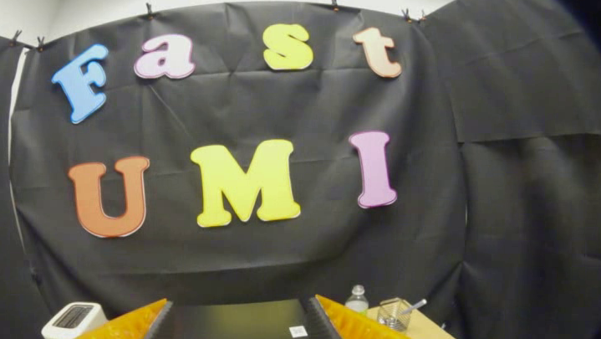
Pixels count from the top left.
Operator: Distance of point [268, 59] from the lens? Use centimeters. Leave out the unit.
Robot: 94.1
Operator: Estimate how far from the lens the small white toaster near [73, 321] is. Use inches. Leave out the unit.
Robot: 14.5
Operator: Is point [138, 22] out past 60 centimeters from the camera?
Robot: yes
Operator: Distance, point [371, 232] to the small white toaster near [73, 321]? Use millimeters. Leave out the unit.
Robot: 999
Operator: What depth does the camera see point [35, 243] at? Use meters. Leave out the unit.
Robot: 0.587
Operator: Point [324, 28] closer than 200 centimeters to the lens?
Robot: yes
